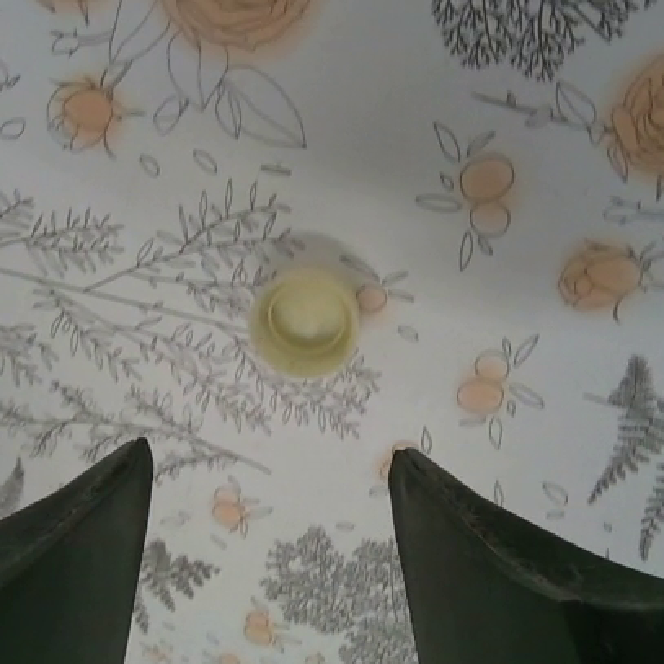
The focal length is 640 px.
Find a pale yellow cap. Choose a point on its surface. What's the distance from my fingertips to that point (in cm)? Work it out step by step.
Where the fingertips would meet: at (269, 458), depth ≈ 14.9 cm
Pale yellow cap: at (304, 314), depth ≈ 18.2 cm
Ahead = object depth - fingertip depth = 18.2 - 14.9 = 3.3 cm
Right of the fingertips ≈ 0.9 cm
Down from the fingertips ≈ -3.7 cm
Distance = √(ahead² + right² + down²) = √(3.3² + 0.9² + (-3.7)²) = 5.0 cm
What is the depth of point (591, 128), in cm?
14.7
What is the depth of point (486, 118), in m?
0.150
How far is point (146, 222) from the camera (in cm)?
17.9
